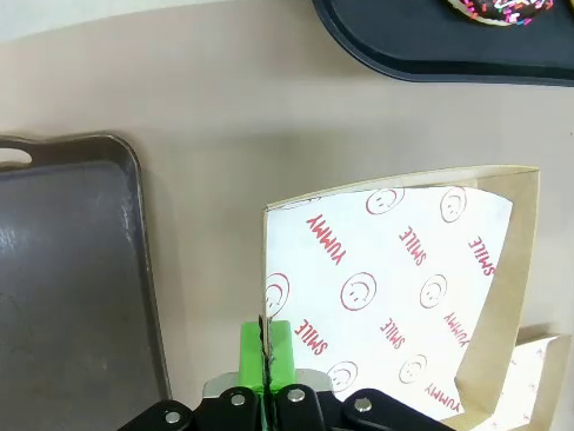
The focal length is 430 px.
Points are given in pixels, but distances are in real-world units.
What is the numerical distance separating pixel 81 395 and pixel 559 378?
52.4cm

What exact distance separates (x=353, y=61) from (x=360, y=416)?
0.303 m

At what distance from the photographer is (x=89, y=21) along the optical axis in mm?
314

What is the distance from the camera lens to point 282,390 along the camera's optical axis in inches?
4.21

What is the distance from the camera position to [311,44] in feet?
1.094

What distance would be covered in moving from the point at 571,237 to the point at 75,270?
48.6 centimetres

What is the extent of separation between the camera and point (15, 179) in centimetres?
32.4

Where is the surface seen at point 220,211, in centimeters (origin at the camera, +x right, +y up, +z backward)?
(-5.4, 0.3, -34.6)

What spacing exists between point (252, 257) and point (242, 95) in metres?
0.133

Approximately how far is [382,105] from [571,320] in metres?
0.322

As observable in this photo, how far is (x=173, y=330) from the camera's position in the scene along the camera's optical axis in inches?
14.08

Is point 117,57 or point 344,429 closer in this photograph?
point 344,429

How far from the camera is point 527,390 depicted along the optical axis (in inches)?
15.86

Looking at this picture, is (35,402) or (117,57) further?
(35,402)

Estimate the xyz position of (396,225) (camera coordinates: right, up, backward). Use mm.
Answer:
(45, -4, -169)

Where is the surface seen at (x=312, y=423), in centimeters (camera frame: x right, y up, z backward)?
(0.7, -4.9, -9.3)

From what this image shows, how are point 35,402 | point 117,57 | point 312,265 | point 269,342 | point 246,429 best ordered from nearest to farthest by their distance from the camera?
point 246,429 < point 269,342 < point 312,265 < point 117,57 < point 35,402

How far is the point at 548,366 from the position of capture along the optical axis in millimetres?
401

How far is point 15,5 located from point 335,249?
36.7 centimetres

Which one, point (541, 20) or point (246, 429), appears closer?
point (246, 429)

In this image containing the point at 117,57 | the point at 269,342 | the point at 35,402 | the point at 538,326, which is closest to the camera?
the point at 269,342

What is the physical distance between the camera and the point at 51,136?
1.064 ft

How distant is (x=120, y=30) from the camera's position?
0.318 m
